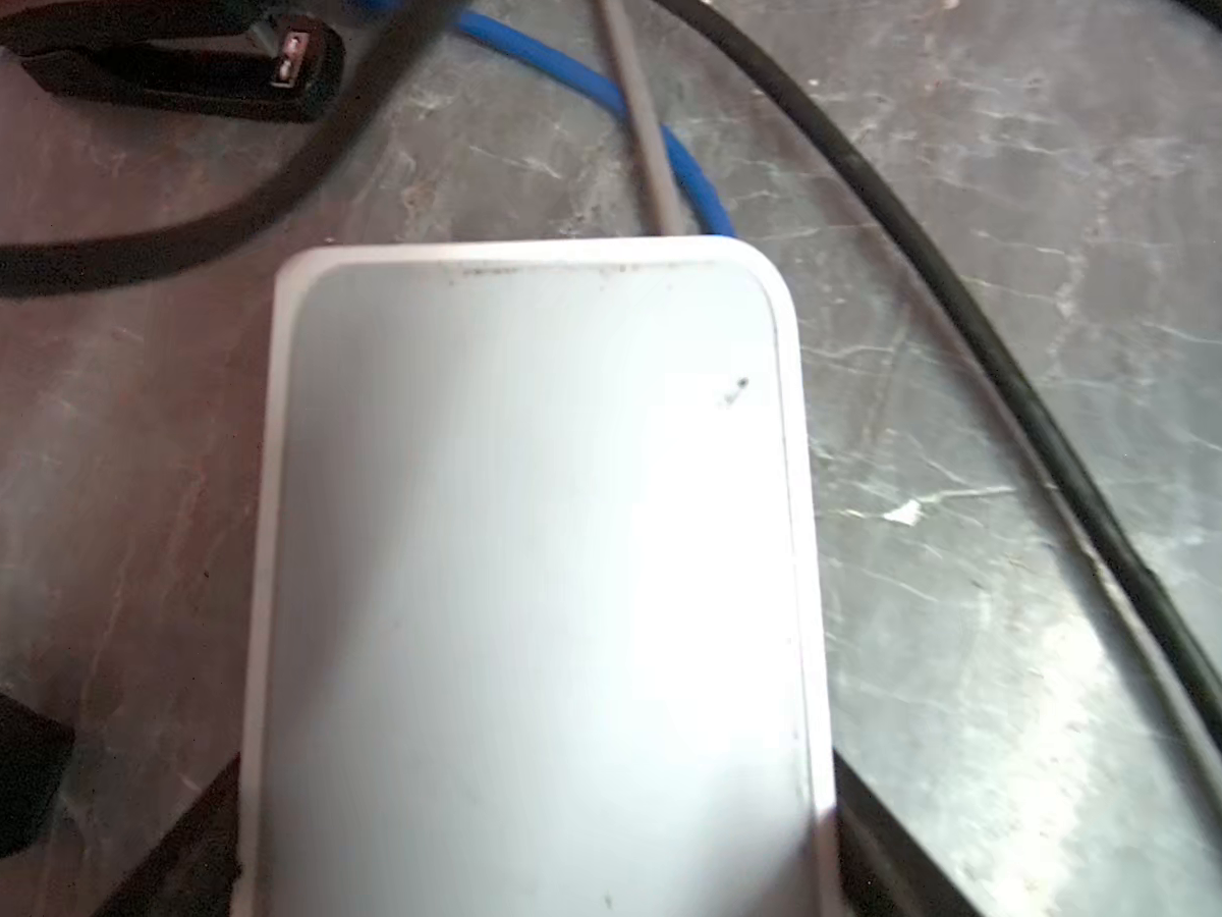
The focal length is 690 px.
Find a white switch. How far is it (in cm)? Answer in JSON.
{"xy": [532, 527], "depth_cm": 8.4}
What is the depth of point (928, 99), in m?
0.175
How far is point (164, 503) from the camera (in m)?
0.183
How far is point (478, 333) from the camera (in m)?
0.090
